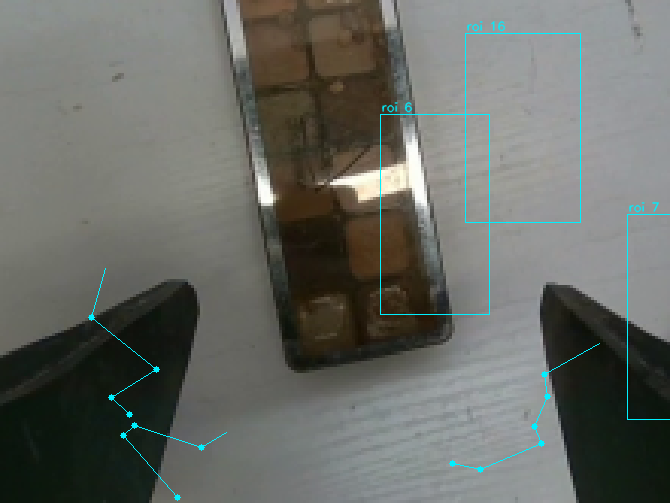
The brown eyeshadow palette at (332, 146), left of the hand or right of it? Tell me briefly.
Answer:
I'm going with left.
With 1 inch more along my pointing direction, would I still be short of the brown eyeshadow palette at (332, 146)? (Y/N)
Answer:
Y
